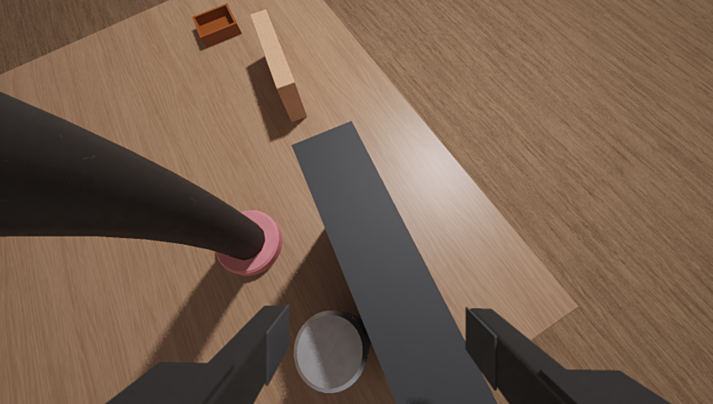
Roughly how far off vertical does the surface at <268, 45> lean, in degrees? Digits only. 90
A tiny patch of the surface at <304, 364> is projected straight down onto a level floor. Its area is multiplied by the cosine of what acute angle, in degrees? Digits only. 0
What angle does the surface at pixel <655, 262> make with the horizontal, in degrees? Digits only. 0
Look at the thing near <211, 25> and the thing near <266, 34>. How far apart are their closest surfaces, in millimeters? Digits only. 81
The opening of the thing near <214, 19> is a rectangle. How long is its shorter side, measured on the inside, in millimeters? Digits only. 55
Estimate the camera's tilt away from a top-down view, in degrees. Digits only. 21
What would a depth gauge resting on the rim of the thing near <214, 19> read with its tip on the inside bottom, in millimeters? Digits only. 19
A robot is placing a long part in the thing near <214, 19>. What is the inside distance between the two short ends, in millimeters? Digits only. 64
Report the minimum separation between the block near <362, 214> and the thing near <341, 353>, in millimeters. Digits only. 8
